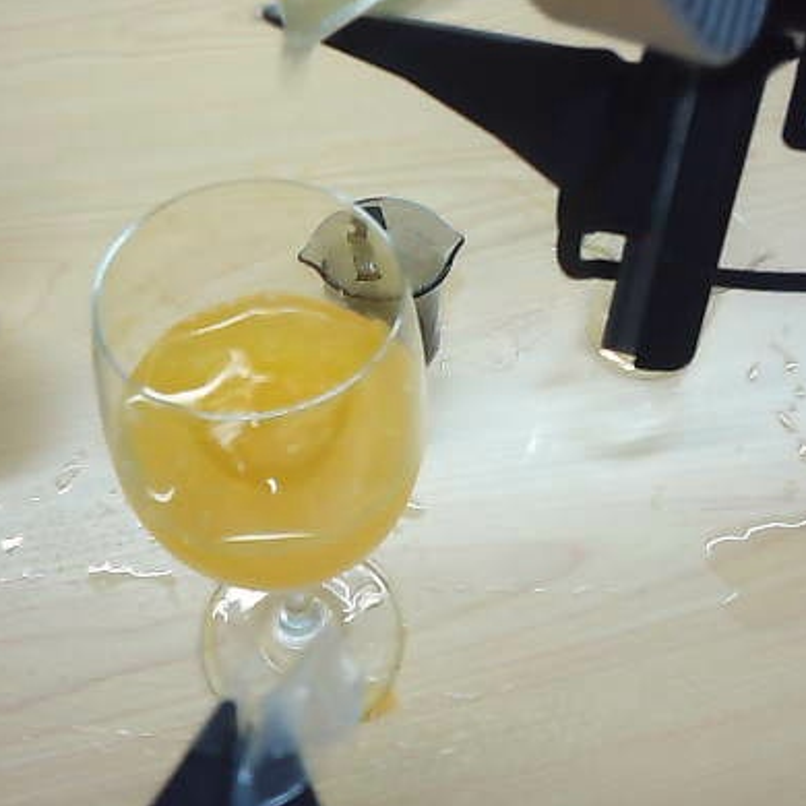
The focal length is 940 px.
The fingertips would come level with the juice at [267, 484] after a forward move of 9.9 centimetres.
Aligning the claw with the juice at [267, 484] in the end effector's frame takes 0.7 centimetres left and 4.1 centimetres down.
